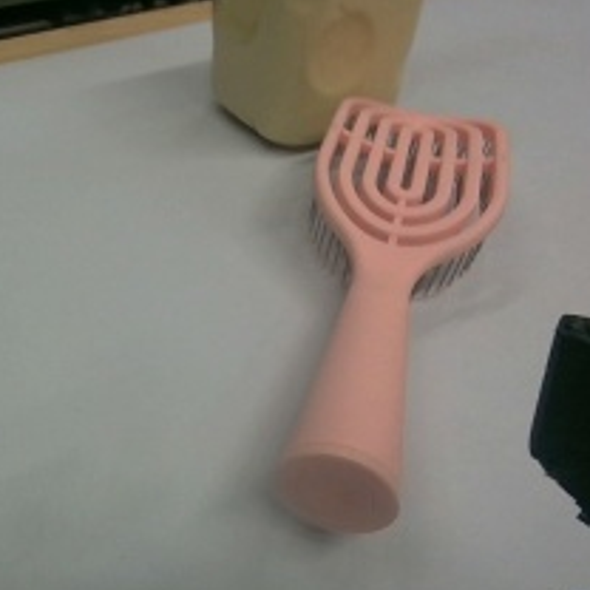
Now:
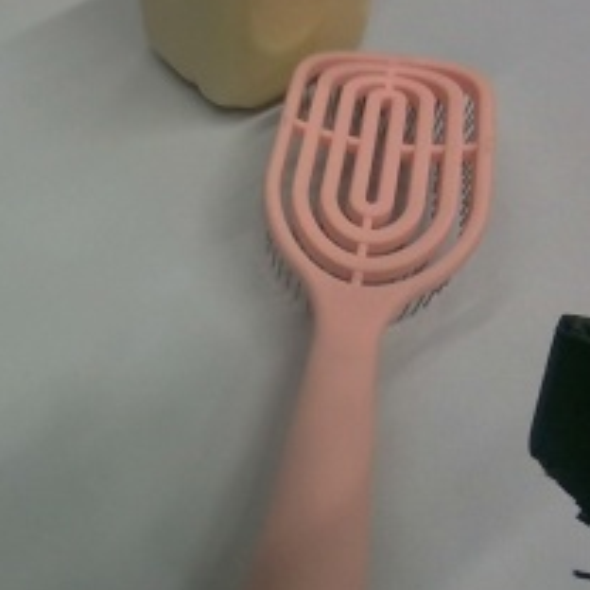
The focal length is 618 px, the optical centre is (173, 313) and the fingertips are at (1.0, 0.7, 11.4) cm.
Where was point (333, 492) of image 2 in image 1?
[370, 384]
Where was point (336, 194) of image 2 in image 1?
[375, 182]
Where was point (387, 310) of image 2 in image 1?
[419, 264]
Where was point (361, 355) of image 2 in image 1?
[396, 292]
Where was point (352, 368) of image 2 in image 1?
[388, 299]
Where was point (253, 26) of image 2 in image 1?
[309, 65]
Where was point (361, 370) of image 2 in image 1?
[396, 301]
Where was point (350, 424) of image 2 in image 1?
[388, 331]
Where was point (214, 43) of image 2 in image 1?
[276, 79]
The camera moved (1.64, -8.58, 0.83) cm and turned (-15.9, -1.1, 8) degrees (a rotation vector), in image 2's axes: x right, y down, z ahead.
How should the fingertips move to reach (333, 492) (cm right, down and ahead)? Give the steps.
Match in image 1: (370, 384)
Lens distortion: small
Without the rotation = (370, 384) rotated by (15.9, 1.1, -8) degrees = (382, 182)
Disparity in y = 182 − 492 = -310 px
Pixels from centre = 182 − 313 = -131 px
Depth = (focal length × move down − pixels from centre × move ahead) / disparity = (618 × (-8.58) − (-131) × 0.83) / (-310) = (-5302.44 − (-108.73)) / (-310) = -5193.71 / (-310) = 16.8 cm
Right of the camera = (x − centre x) × depth / focal length = (333 − 173) × 16.8 / 618 = 4.3 cm
Down from the camera = (y − centre y) × depth / focal length = (492 − 313) × 16.8 / 618 = 4.9 cm
Offset = (right, down, depth) − fingertips = (4.3, 4.9, 16.8) − (1.0, 0.7, 11.4) = (3.3, 4.2, 5.4) cm
Between the fingers? no
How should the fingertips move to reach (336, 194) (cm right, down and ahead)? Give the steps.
Match in image 1: (375, 182)
Lens distortion: small
Without the rotation = (375, 182) rotated by (15.9, 1.1, -8) degrees = (377, -48)
Disparity in y = -48 − 194 = -242 px
Pixels from centre = -48 − 313 = -361 px
Depth = (focal length × move down − pixels from centre × move ahead) / disparity = (618 × (-8.58) − (-361) × 0.83) / (-242) = (-5302.44 − (-299.63)) / (-242) = -5002.81 / (-242) = 20.7 cm
Right of the camera = (x − centre x) × depth / focal length = (336 − 173) × 20.7 / 618 = 5.5 cm
Down from the camera = (y − centre y) × depth / focal length = (194 − 313) × 20.7 / 618 = -4.0 cm
Offset = (right, down, depth) − fingertips = (5.5, -4.0, 20.7) − (1.0, 0.7, 11.4) = (4.5, -4.7, 9.3) cm
Between the fingers? no
